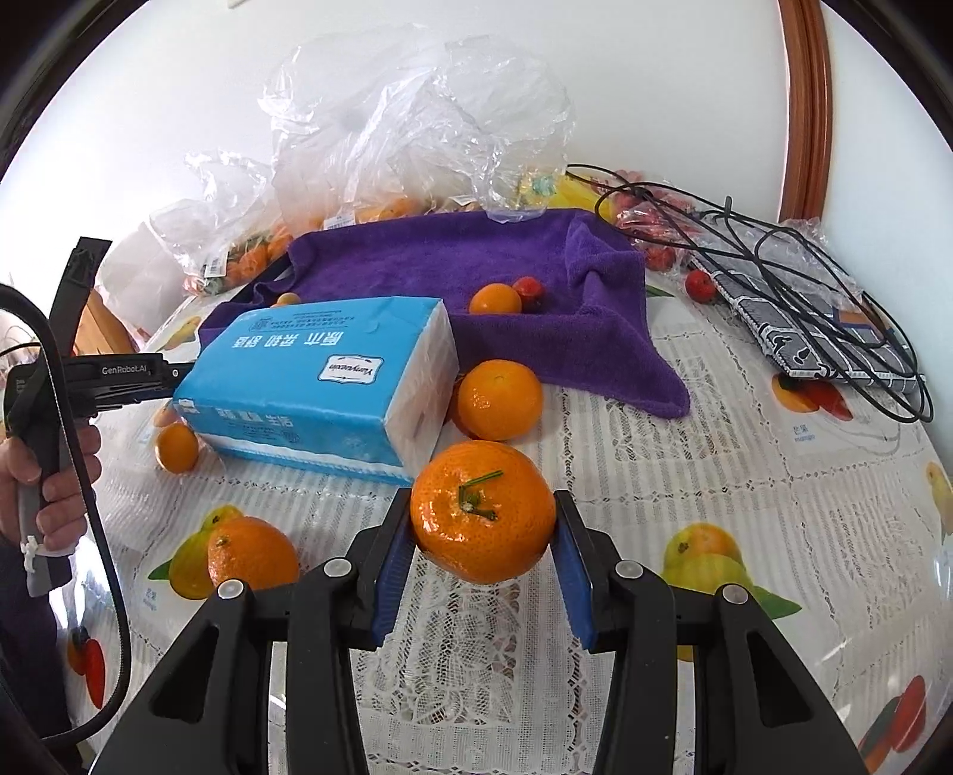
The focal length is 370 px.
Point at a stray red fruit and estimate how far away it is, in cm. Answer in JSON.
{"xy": [700, 286], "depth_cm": 25.2}
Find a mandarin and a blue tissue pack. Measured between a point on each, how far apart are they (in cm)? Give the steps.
Mandarin: pixel (481, 501), depth ≈ 9.3 cm
Blue tissue pack: pixel (345, 388), depth ≈ 14.0 cm
Gap in the image plane ≈ 6.3 cm
Depth gap = 14.0 − 9.3 = 4.7 cm
Total distance = √(gap in the image plane² + depth gap²) = √(6.3² + 4.7²) = 7.9 cm
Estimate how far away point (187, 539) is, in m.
0.15
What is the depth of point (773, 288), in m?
0.22
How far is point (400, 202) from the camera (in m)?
0.37
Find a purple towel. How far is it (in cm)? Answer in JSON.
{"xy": [587, 340], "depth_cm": 18.6}
